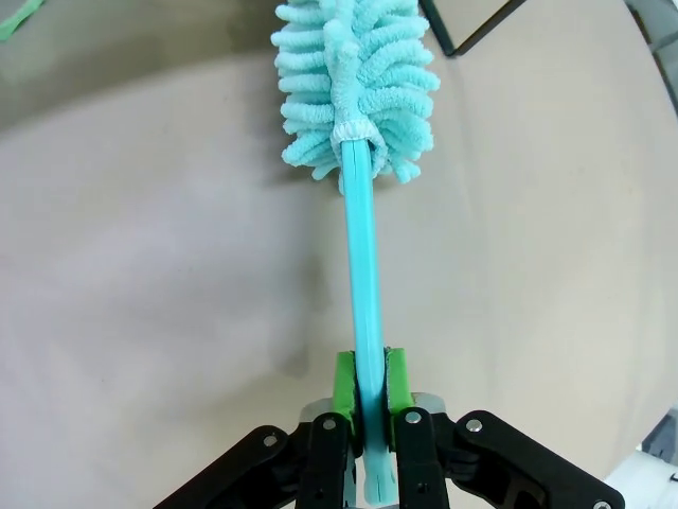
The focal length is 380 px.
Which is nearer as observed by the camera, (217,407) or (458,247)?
(217,407)

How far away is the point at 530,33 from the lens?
0.28 metres

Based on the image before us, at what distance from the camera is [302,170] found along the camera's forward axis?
0.21m

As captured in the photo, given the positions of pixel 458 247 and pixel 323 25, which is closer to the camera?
pixel 323 25

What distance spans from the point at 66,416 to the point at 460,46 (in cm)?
33.5

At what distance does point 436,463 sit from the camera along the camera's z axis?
3.22 inches

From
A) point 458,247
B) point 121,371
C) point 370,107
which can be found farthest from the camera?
point 458,247

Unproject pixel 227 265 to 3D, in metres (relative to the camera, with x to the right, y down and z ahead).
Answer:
(-0.060, 0.002, 0.191)

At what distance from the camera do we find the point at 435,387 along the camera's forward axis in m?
0.22

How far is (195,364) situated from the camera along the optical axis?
0.598 ft

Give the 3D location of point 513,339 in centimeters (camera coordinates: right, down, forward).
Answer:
(11.5, 5.3, 24.2)

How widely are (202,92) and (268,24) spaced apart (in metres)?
0.06

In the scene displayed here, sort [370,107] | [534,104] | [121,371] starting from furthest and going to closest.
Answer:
1. [534,104]
2. [121,371]
3. [370,107]

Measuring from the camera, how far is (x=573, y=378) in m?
0.26

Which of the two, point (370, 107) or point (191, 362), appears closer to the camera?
point (370, 107)

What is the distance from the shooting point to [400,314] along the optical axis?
0.22m

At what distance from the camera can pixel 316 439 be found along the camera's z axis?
9.6cm

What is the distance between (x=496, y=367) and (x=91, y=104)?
29.8cm

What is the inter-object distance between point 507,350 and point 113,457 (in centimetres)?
25.3

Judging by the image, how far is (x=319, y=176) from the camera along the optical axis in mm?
168

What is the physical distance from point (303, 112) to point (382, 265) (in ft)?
0.35

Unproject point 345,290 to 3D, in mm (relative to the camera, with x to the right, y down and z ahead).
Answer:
(1, 15, 209)

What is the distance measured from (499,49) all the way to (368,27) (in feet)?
0.63
